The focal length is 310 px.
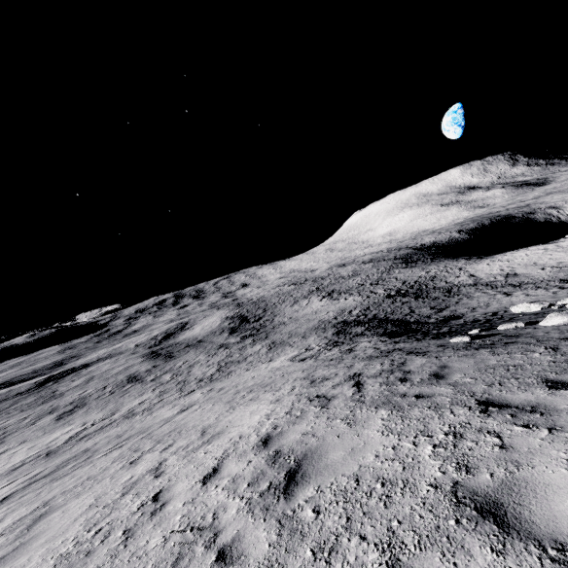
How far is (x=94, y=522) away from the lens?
5561 mm

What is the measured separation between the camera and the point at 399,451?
166 inches

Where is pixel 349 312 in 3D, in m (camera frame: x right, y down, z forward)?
(8.71, 4.00, 41.63)

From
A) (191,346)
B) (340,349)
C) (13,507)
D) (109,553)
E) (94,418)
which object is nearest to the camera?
(109,553)

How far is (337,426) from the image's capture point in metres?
5.70

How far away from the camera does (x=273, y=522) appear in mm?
3686

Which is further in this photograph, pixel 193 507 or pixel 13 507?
pixel 13 507

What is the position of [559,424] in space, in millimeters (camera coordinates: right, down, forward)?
(3165, 1630, 3632)

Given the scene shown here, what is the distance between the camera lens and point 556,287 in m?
25.9

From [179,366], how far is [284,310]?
27283mm

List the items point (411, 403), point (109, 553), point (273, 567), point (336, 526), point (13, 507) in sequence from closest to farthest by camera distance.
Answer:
point (273, 567) < point (336, 526) < point (109, 553) < point (411, 403) < point (13, 507)

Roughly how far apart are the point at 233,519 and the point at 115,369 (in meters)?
51.7

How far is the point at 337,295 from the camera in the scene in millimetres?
60204

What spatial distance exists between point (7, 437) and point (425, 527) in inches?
1517

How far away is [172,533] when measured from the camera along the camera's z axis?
4.23 metres

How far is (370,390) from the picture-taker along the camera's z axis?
23.7ft

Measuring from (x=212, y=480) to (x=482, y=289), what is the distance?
38.1 meters

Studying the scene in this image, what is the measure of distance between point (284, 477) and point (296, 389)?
5.62m

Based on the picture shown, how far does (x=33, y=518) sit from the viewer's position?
7.19 metres

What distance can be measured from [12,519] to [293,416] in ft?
25.7

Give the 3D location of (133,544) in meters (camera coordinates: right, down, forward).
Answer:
(-2.12, 3.68, 4.32)

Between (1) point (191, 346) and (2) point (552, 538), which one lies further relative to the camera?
(1) point (191, 346)
